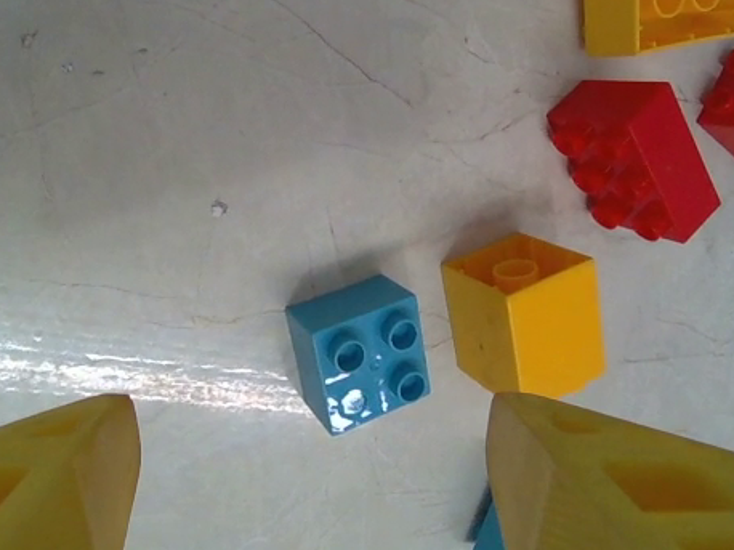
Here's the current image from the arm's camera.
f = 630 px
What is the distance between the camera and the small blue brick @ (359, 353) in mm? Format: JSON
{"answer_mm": 165}
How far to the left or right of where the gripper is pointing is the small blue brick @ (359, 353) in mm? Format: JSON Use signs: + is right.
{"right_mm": 13}
